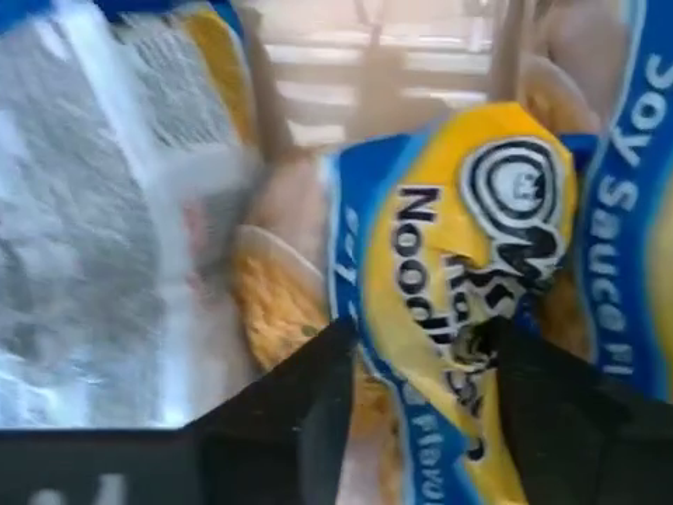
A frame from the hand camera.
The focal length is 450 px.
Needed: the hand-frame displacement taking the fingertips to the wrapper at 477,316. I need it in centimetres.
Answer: 0.9cm to the right, 1.2cm up, 1.4cm back
